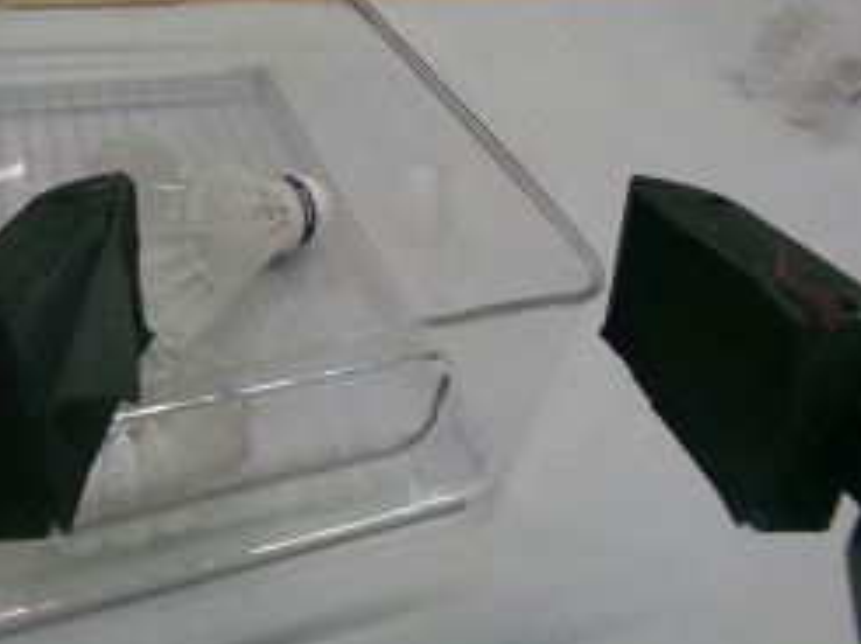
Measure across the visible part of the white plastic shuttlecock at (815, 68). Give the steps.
True size: about 6.1 cm
Edges: (782, 8), (836, 106)
Apparent size = sqrt((836 - 782)^2 + (106 - 8)^2) = 112 px
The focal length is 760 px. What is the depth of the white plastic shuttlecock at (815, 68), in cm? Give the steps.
Distance from the camera = focal length * true size / apparent size = 760 * 6.1 / 112 = 41.4 cm
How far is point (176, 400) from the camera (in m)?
0.133
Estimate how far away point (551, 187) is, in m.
0.331
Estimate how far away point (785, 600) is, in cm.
19.4
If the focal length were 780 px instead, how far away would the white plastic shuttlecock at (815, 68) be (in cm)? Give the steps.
Distance from the camera = focal length * true size / apparent size = 780 * 6.1 / 112 = 42.5 cm
